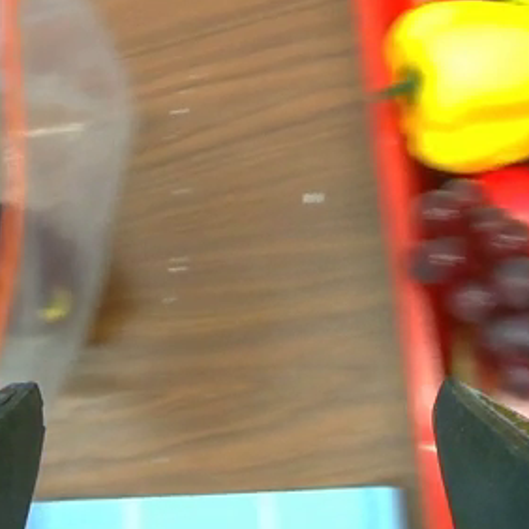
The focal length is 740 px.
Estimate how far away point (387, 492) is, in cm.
40.0
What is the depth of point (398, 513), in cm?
39.8
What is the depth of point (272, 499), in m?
0.421
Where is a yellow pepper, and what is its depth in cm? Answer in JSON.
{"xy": [481, 81], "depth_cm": 31.4}
